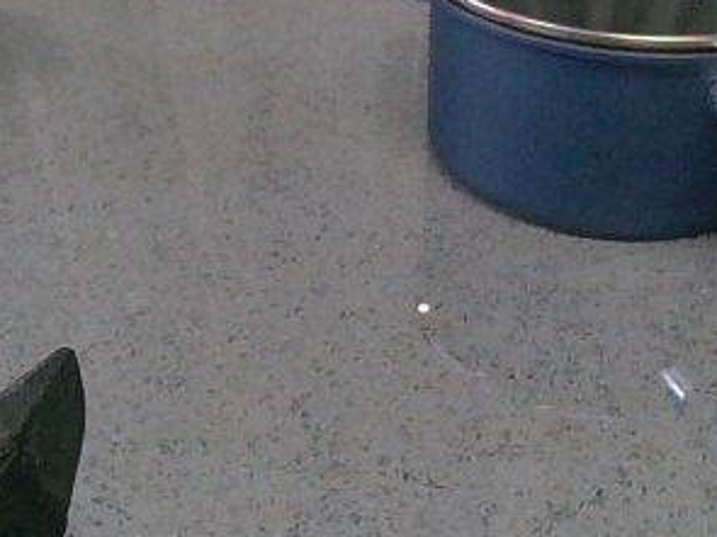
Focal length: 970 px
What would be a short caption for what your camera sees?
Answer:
Blue pot on a speckled countertop
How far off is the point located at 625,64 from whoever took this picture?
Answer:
13.0 in.
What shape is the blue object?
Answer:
Round, like a cylinder
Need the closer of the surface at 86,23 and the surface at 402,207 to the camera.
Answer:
The surface at 402,207.
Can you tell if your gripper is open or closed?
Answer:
Can't tell; only one finger is clearly visible
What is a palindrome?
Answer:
A palindrome is a word or phrase that reads the same forwards and backwards, such as "level".
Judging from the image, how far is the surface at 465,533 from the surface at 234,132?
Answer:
9.5 in.
